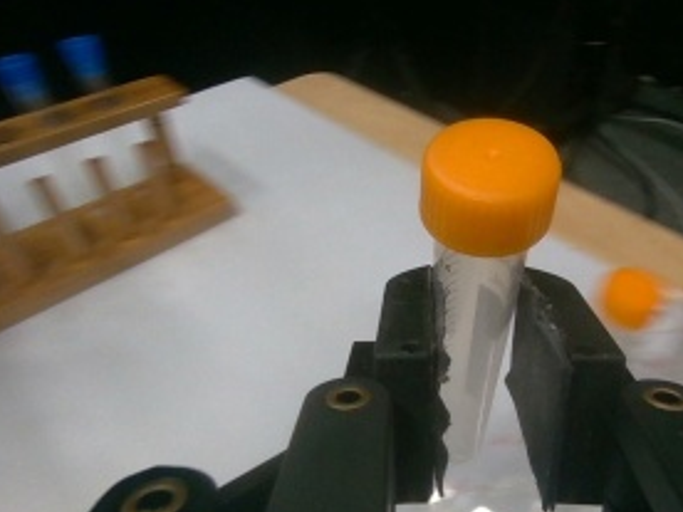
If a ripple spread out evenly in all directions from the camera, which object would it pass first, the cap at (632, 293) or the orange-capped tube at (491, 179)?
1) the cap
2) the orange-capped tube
2
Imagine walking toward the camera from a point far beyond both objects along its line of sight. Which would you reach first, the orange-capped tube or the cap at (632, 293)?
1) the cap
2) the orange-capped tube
1
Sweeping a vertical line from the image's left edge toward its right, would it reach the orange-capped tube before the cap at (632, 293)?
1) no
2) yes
2
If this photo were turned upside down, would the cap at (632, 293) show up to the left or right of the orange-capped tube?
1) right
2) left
2
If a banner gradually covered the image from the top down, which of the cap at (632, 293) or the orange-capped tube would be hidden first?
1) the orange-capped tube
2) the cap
1
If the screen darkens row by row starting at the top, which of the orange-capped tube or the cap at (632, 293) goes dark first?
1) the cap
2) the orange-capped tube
2
